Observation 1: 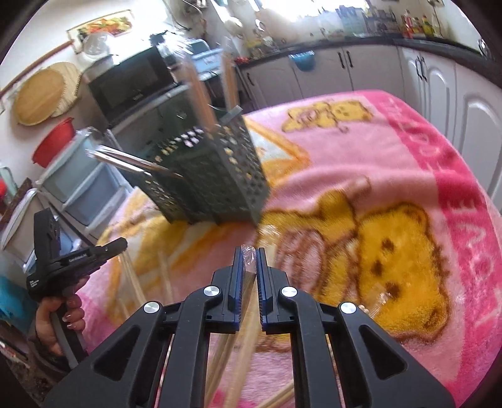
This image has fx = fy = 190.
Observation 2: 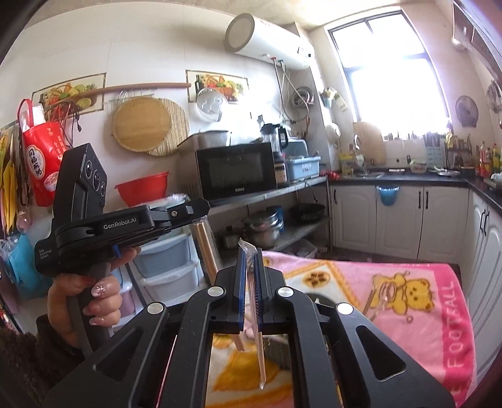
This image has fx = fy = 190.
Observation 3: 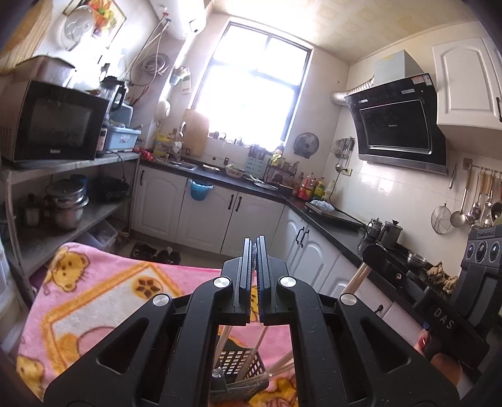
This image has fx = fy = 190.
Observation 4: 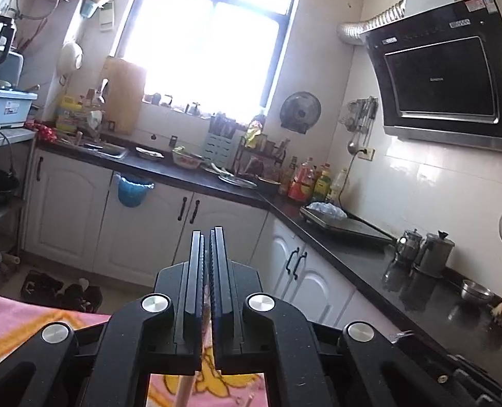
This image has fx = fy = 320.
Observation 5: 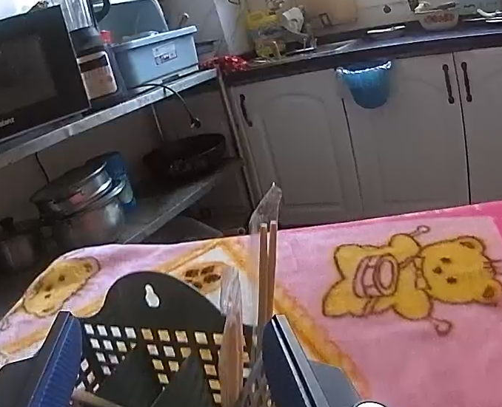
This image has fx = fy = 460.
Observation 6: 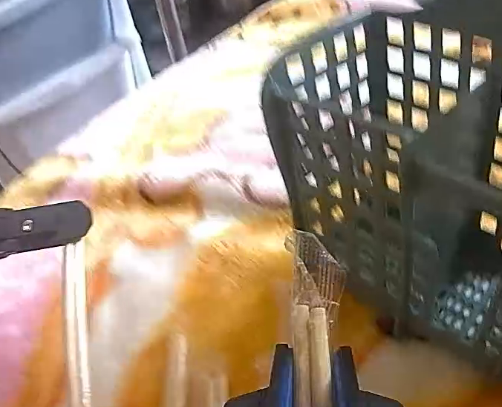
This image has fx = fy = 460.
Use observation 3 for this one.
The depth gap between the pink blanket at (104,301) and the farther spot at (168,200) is 112.8 centimetres.
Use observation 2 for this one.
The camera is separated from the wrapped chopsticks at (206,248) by 19.2 centimetres.
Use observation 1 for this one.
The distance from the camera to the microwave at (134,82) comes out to 64.0 centimetres.
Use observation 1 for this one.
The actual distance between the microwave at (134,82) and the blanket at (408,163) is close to 101.9 centimetres.
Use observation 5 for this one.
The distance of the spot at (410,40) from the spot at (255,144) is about 70.9 centimetres.
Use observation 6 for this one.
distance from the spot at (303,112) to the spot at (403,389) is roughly 12.1 centimetres
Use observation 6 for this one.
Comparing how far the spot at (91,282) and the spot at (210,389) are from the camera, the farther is the spot at (91,282).
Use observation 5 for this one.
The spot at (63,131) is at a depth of 100.6 centimetres.
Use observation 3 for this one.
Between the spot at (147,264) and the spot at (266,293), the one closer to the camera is the spot at (266,293).
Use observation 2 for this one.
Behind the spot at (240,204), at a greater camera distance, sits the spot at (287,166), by 32.6 centimetres.
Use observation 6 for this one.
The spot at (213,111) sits 39.3 centimetres from the camera.
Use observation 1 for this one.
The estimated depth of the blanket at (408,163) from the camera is 19.2 centimetres.
